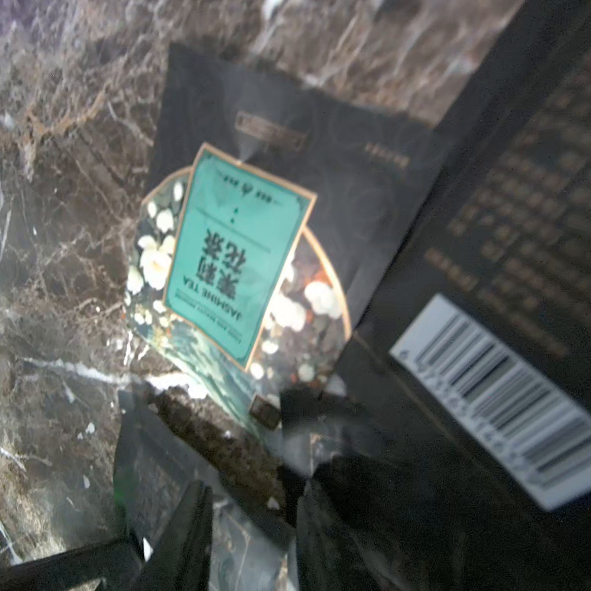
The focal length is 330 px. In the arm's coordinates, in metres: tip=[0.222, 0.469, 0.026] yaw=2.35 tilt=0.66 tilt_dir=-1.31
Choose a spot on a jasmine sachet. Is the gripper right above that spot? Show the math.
Jasmine sachet: pixel (238, 255)
Spot straight below the gripper: (270, 472)
Error right in the picture ≈ -0.007 m
Error up in the picture ≈ 0.063 m
Picture right, in the arm's axes = (cos(yaw), sin(yaw)) = (cos(2.35), sin(2.35)) = (-0.703, 0.711)
Picture up, in the arm's axes = (-sin(yaw), cos(yaw)) = (-0.711, -0.703)
Move = error right × picture right + error up × picture up = -0.007 × (-0.703, 0.711) + 0.063 × (-0.711, -0.703) = (-0.040, -0.049) m
Goal = tip + move = (0.222, 0.469) + (-0.040, -0.049) = (0.182, 0.420) m
Distance to move = √((-0.040)² + (-0.049)²) = 0.063 m
Lined up (within 0.02 m)? 0.063 ≥ 0.02, so no
